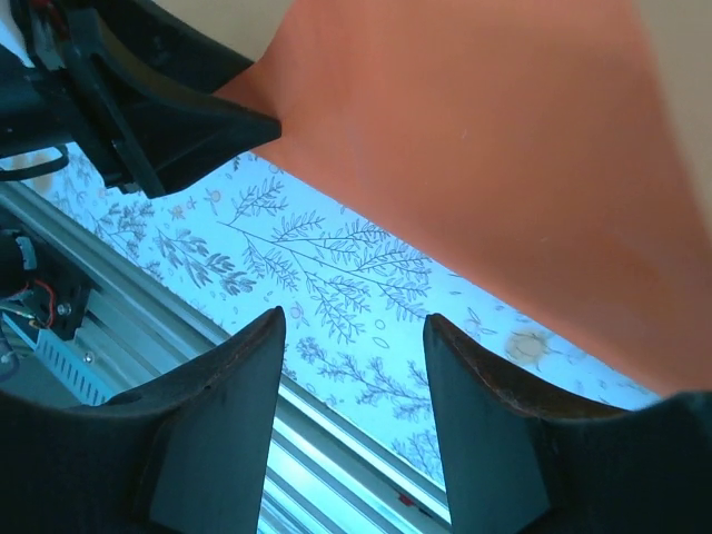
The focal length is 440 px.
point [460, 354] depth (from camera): 4 in
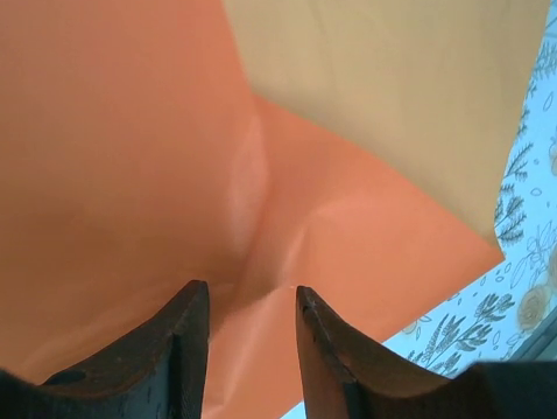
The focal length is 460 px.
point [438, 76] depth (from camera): 9 in
